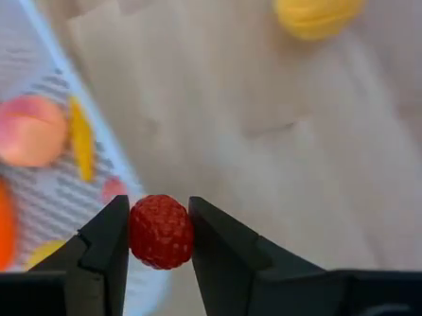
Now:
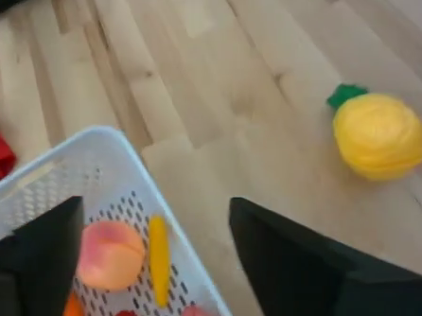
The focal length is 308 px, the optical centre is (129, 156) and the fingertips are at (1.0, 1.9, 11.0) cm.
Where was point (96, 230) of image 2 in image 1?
[11, 105]
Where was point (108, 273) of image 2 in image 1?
[25, 147]
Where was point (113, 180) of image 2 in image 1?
[37, 58]
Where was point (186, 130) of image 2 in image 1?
out of view
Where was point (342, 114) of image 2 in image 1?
out of view
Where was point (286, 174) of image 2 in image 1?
[220, 42]
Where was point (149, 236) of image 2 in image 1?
[72, 113]
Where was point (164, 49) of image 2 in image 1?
out of view
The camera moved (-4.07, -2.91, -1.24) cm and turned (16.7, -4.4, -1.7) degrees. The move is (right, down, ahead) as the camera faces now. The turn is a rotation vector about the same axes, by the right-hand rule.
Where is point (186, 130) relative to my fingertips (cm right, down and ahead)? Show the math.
Match in image 1: out of view, so can't triangulate
Depth ≈ 28.9 cm
Right of the camera = (x - centre x) × depth / focal length = (186 - 129) × 28.9 / 308 = 5.3 cm
Down from the camera = (y - centre y) × depth / focal length = (130 - 156) × 28.9 / 308 = -2.4 cm
Offset = (right, down, depth) - fingertips = (5.3, -2.4, 28.9) - (1.0, 1.9, 11.0) = (4.3, -4.3, 17.9) cm
Would closing now pinch that exact spot? no
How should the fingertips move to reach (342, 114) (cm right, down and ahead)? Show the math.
Match in image 1: out of view, so can't triangulate
Depth ≈ 21.1 cm
Right of the camera ≈ 14.8 cm
Down from the camera ≈ -2.9 cm
Offset = (right, down, depth) - fingertips = (14.8, -2.9, 21.1) - (1.0, 1.9, 11.0) = (13.8, -4.8, 10.1) cm
Would closing now pinch that exact spot? no
